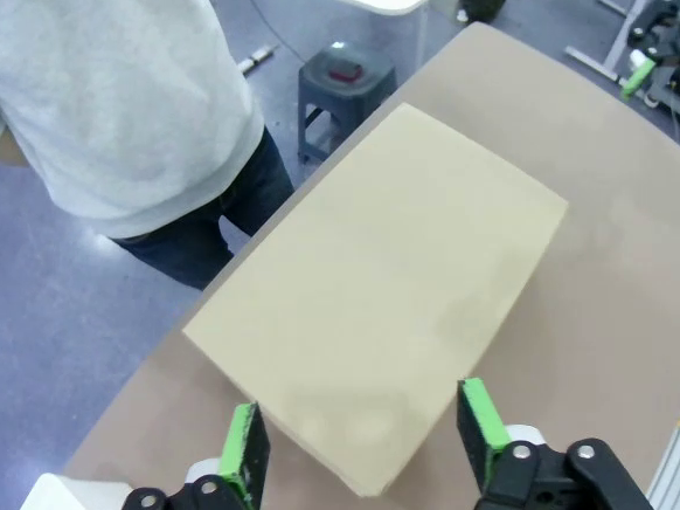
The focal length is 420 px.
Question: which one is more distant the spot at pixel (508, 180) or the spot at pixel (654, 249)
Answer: The more distant is the spot at pixel (654, 249).

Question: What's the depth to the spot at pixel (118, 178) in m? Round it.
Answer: About 0.5 meters from the camera.

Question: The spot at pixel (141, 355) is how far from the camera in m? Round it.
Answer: It's 1.4 meters away.

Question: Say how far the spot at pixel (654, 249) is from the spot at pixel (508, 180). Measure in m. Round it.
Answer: They're about 0.3 meters apart.

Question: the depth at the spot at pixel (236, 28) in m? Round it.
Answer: Roughly 2.1 meters from the viewpoint.

